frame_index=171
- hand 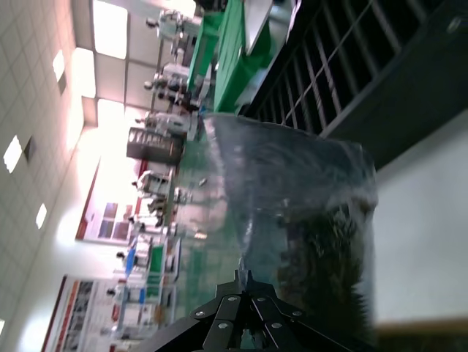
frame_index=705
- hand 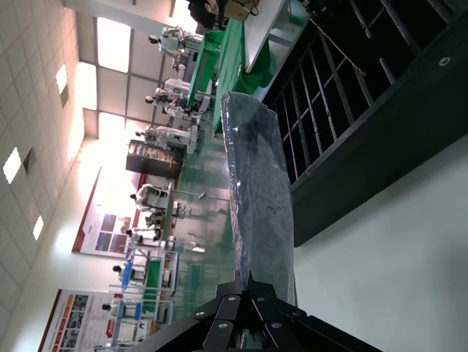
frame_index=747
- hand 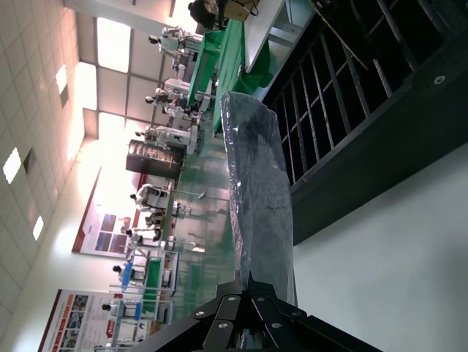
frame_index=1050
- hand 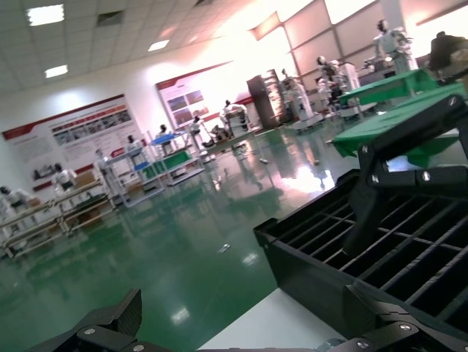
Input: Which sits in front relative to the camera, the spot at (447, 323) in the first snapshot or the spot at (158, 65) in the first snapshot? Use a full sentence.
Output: The nearer to the camera, of the spot at (447, 323) in the first snapshot and the spot at (158, 65) in the first snapshot, is the spot at (447, 323) in the first snapshot.
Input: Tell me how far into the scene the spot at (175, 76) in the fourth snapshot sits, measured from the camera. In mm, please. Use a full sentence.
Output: In camera coordinates, the spot at (175, 76) in the fourth snapshot has a depth of 8426 mm.
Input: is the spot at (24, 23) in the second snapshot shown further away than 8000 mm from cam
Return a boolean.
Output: False
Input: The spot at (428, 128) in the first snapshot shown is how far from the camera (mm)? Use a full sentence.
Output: The picture puts the spot at (428, 128) in the first snapshot shown at a depth of 421 mm.
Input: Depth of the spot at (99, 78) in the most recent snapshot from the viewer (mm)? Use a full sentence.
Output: The spot at (99, 78) in the most recent snapshot sits 7570 mm from the camera.
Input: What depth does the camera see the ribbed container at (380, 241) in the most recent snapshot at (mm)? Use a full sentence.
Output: The camera is separated from the ribbed container at (380, 241) in the most recent snapshot by 496 mm.
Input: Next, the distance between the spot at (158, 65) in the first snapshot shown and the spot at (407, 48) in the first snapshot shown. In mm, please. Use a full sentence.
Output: The real-world distance between the spot at (158, 65) in the first snapshot shown and the spot at (407, 48) in the first snapshot shown is approximately 8513 mm.
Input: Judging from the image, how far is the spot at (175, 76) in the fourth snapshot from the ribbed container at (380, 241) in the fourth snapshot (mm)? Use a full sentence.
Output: Going straight from the spot at (175, 76) in the fourth snapshot to the ribbed container at (380, 241) in the fourth snapshot covers 8700 mm.
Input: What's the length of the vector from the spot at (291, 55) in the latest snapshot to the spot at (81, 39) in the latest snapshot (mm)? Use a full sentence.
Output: The segment joining the spot at (291, 55) in the latest snapshot and the spot at (81, 39) in the latest snapshot has a length of 5798 mm.
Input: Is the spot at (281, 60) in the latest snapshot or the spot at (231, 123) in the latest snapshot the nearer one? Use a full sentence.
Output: Between the spot at (231, 123) in the latest snapshot and the spot at (281, 60) in the latest snapshot, the nearer to the camera turns out to be the spot at (231, 123) in the latest snapshot.
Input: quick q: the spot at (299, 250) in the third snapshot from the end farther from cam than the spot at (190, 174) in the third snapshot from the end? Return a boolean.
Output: False
